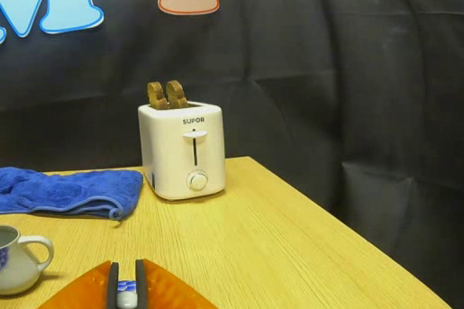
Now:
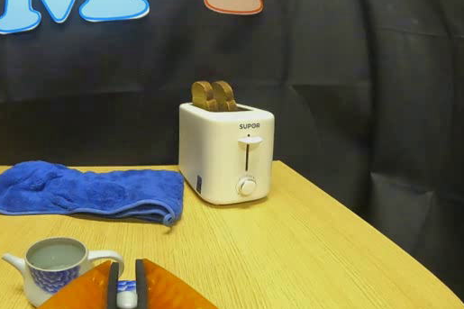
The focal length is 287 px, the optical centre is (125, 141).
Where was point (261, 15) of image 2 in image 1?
[219, 13]
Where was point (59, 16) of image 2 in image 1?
[22, 31]
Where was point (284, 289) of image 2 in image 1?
[219, 280]
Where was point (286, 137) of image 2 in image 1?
[249, 132]
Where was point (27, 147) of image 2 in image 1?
[4, 156]
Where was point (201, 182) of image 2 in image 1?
[155, 179]
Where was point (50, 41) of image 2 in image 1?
[15, 55]
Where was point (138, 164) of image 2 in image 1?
[106, 167]
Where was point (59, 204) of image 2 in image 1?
[22, 203]
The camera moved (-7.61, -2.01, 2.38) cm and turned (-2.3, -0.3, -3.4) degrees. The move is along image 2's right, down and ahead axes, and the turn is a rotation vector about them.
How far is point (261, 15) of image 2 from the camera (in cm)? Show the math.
Match in image 1: (219, 13)
Lens distortion: too large to triangulate
Estimated depth ≈ 56.6 cm
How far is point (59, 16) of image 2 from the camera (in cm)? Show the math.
Match in image 1: (22, 31)
Lens distortion: too large to triangulate
Estimated depth ≈ 57.6 cm
